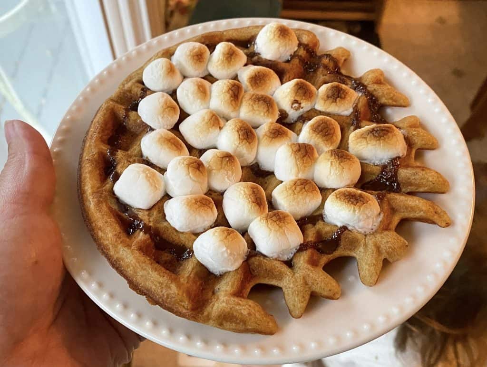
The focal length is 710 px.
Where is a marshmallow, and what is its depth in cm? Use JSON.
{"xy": [352, 210], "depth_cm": 29.9}
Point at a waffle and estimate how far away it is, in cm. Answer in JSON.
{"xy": [321, 245], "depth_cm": 30.3}
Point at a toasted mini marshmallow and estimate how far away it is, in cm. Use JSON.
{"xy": [377, 143], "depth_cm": 32.0}
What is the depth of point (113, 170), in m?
0.319
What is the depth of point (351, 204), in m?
0.299
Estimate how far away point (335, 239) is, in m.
0.303
